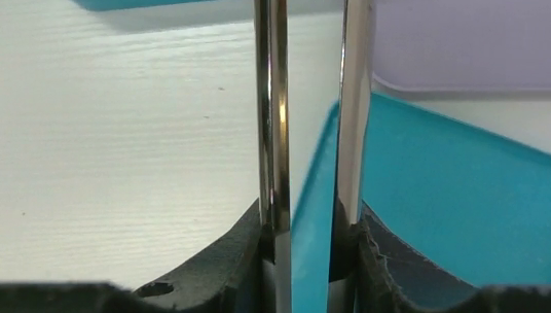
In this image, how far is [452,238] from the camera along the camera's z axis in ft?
0.928

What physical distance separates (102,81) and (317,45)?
14.0 centimetres

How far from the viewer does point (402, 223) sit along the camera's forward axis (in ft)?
0.932

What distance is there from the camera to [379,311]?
0.066 metres

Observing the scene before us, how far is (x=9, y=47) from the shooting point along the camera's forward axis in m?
0.296

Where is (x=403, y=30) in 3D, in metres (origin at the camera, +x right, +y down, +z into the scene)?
(0.084, -0.082, 0.282)

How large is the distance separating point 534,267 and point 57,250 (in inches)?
12.28

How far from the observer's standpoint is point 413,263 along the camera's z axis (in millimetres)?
86

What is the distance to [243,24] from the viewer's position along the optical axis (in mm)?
289

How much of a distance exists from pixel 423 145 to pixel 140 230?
0.626 ft

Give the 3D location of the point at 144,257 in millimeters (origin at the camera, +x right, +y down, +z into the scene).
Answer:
(-84, 65, 295)

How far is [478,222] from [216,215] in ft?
0.564

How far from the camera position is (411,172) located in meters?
0.283

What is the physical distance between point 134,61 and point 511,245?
0.274 metres

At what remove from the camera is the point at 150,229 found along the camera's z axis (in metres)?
0.294

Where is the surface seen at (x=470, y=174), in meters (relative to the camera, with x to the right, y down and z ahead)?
(0.128, 0.012, 0.282)

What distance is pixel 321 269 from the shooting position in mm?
287

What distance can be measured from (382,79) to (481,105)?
0.224 feet
